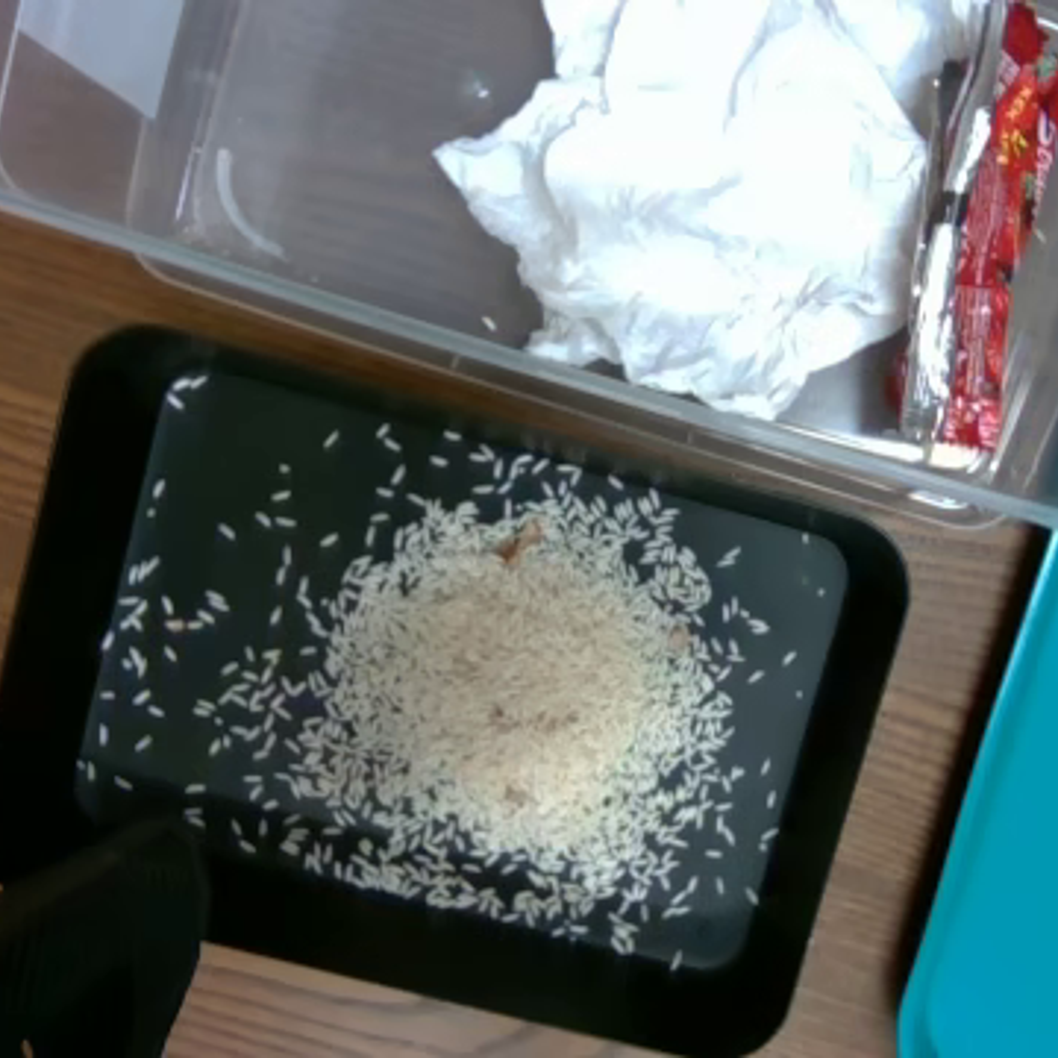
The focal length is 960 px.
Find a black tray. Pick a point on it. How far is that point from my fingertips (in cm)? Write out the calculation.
Where the fingertips would meet: at (654, 869), depth ≈ 9.5 cm
Black tray: at (227, 439), depth ≈ 33.0 cm
Forward = object depth - fingertip depth = 33.0 - 9.5 = 23.5 cm
Right of the fingertips ≈ -15.0 cm
Down from the fingertips ≈ -6.6 cm
Distance = sqrt(forward^2 + right^2 + down^2) = sqrt(23.5^2 + (-15.0)^2 + (-6.6)^2) = 28.6 cm
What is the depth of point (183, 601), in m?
0.333
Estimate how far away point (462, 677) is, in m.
0.336
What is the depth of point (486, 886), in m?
0.344
